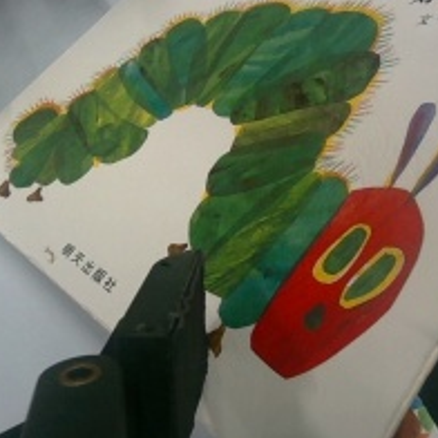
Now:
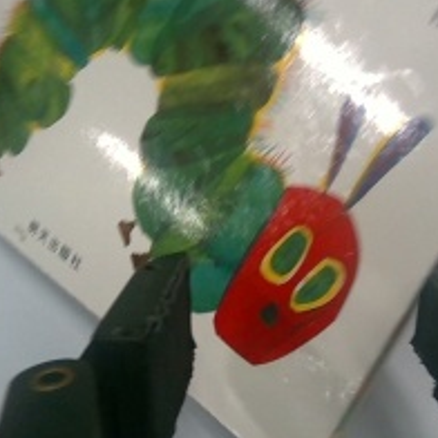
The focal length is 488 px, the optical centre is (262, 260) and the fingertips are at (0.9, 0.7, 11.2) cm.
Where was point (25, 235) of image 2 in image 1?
[56, 257]
